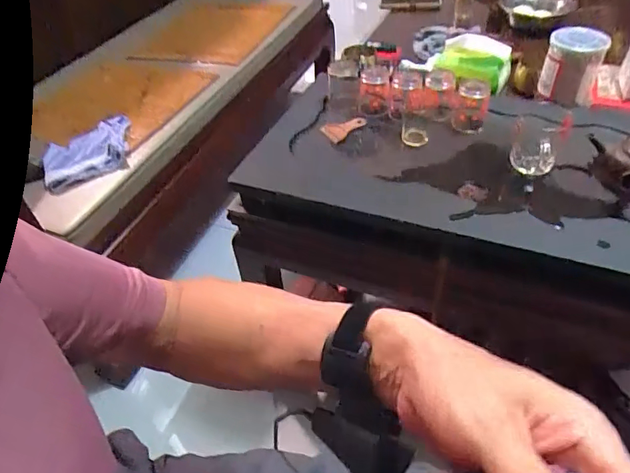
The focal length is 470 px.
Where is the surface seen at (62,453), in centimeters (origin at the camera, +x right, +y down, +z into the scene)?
(-15.5, 13.4, 28.9)

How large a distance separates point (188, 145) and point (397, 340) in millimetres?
1220

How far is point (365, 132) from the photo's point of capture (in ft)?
2.474

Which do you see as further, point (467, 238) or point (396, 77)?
point (396, 77)

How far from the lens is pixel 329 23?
4.723ft

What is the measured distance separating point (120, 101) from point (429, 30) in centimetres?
76.0

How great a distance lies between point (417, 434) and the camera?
9.56 inches

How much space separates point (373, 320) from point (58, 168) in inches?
36.30

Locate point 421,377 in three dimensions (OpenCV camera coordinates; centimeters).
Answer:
(5.2, 6.8, 22.8)

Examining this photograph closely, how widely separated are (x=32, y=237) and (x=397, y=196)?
0.479 meters

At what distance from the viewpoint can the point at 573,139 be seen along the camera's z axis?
664 millimetres

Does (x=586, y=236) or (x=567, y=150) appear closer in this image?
(x=586, y=236)

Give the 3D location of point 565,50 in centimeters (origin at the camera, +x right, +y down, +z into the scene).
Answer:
(39.7, -29.4, 74.4)

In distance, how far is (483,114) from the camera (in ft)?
2.532

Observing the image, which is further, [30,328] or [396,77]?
[396,77]

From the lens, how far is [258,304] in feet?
1.126

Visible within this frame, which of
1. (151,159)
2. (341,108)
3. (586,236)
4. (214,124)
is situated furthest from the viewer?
(151,159)

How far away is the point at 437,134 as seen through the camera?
2.443 ft

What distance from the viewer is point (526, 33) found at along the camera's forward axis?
1.135 m

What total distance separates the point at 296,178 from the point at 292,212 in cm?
10.6

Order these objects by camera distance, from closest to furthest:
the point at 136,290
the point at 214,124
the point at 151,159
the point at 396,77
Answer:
the point at 136,290, the point at 396,77, the point at 214,124, the point at 151,159

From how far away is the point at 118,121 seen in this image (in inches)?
40.78

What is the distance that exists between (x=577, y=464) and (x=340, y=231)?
0.486 metres
